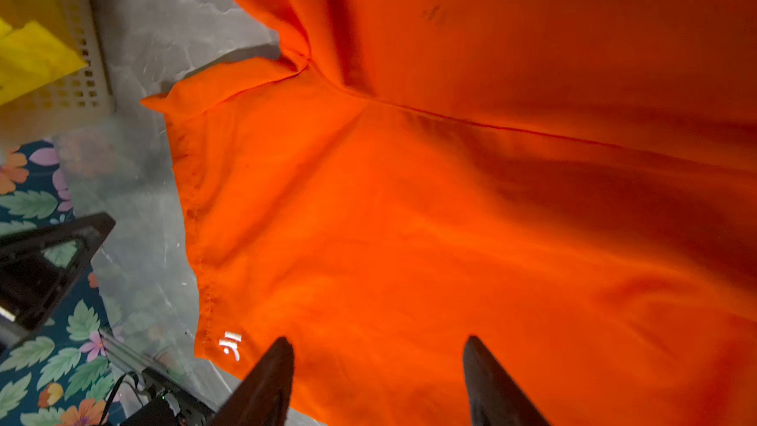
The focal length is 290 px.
The end effector reaches the gathered orange fabric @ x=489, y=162 with its fingertips after moving two inches to the right, one inch up and three inches forward.
The horizontal and vertical correction to target the white perforated plastic basket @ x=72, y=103 is thirteen inches to the left and one inch up.
The Euclidean distance from the gripper fingertips to the small white logo is twelve inches.
In the gripper's forward direction, the gap from the tips to the white perforated plastic basket measures ten inches.
